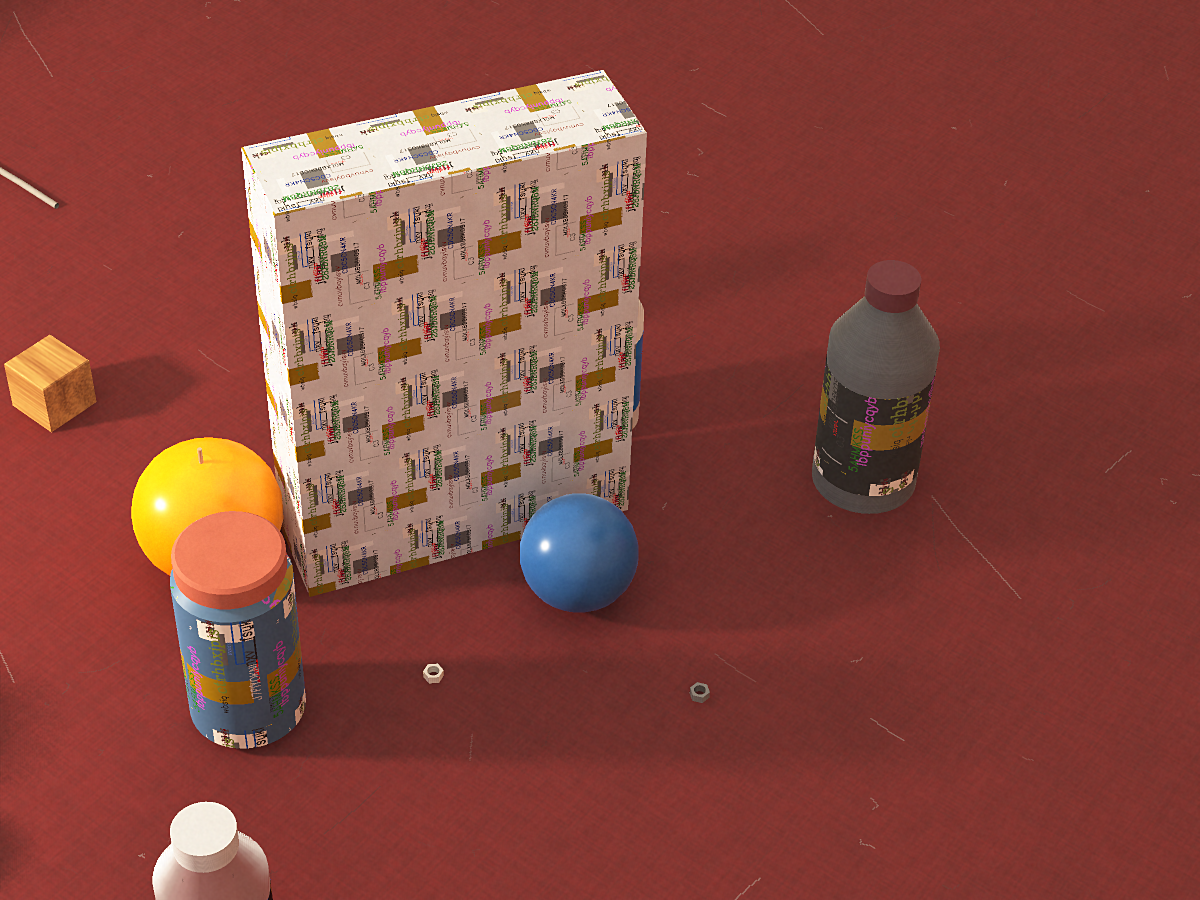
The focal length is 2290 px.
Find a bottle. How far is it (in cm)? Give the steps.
Pixel: (876, 395)
Opposite edges: (824, 377), (931, 395)
Apparent size = sqrt((931 - 824)^2 + (395 - 377)^2) = 109 px
Real size ≈ 6.2 cm
Distance = focal length * real size / apparent size = 2290 * 6.2 / 109 = 130.3 cm
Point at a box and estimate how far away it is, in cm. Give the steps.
Pixel: (447, 321)
Opposite edges: (263, 353), (637, 314)
Apparent size = sqrt((637 - 263)^2 + (353 - 314)^2) = 376 px
Real size ≈ 20.2 cm
Distance = focal length * real size / apparent size = 2290 * 20.2 / 376 = 123.0 cm
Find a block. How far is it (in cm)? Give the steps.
Pixel: (50, 383)
Opposite edges: (28, 349), (73, 417)
Apparent size = sqrt((73 - 28)^2 + (417 - 349)^2) = 82 px
Real size ≈ 4.9 cm
Distance = focal length * real size / apparent size = 2290 * 4.9 / 82 = 136.8 cm
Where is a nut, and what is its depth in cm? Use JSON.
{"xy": [699, 688], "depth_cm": 125.2}
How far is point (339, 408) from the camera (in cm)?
120.4
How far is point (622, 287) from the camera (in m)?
1.224
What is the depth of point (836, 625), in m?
1.290
